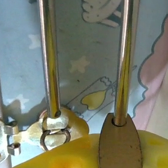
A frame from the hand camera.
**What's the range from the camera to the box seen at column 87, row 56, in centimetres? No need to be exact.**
8 cm

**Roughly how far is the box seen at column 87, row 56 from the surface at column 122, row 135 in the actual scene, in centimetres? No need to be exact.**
3 cm

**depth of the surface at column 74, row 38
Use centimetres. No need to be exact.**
8 cm

